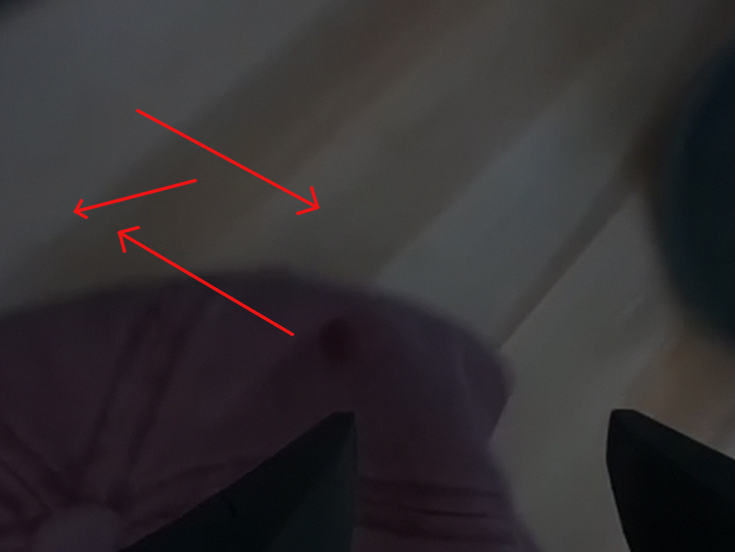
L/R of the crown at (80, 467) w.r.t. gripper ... left
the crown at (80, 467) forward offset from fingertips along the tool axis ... 0.052 m
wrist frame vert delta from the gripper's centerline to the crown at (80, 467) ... down 0.037 m
